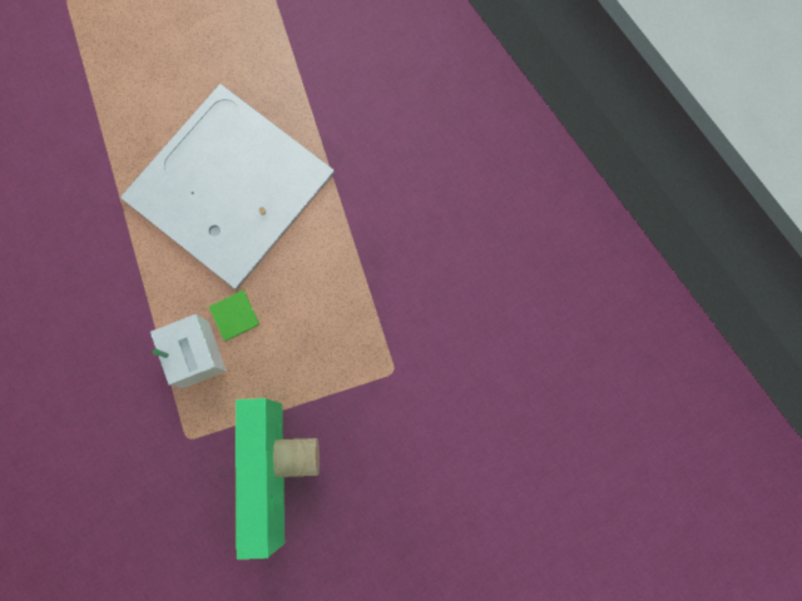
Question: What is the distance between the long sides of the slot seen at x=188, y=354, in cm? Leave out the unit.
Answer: 1.2

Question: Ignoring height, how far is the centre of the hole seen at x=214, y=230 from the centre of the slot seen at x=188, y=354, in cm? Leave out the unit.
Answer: 17.6

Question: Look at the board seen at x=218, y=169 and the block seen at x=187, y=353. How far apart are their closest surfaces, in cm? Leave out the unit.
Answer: 5.6

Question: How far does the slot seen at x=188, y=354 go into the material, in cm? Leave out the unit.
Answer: 1.2

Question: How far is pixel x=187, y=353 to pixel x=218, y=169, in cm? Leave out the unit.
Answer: 26.4

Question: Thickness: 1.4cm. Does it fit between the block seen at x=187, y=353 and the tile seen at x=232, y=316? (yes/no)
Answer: no

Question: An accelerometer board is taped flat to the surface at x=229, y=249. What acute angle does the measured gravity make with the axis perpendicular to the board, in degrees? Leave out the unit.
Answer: 0

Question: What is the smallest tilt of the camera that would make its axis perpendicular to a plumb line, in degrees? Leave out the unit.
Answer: 80

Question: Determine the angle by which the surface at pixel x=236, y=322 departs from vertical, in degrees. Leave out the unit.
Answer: 90

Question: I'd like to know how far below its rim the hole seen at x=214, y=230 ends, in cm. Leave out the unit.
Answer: 1.0

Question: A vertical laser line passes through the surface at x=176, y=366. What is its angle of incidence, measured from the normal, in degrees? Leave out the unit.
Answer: 0

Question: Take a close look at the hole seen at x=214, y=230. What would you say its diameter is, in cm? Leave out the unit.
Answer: 1.7

